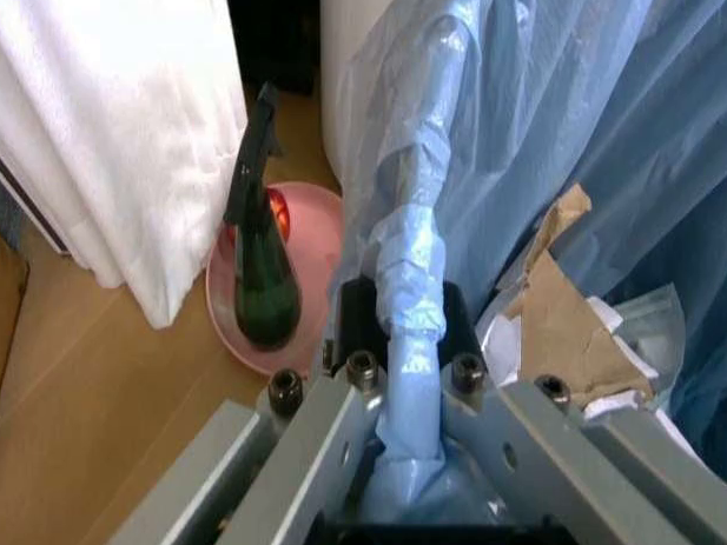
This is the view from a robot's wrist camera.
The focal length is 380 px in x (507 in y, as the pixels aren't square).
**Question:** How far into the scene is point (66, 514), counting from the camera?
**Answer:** Around 38.0 centimeters.

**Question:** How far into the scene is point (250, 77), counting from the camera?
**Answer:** Around 62.5 centimeters.

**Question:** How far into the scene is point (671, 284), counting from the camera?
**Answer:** Around 20.9 centimeters.

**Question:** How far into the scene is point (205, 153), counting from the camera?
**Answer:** Around 41.8 centimeters.

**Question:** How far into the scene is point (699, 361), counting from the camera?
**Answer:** Around 20.8 centimeters.

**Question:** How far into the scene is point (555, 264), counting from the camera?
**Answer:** Around 20.7 centimeters.

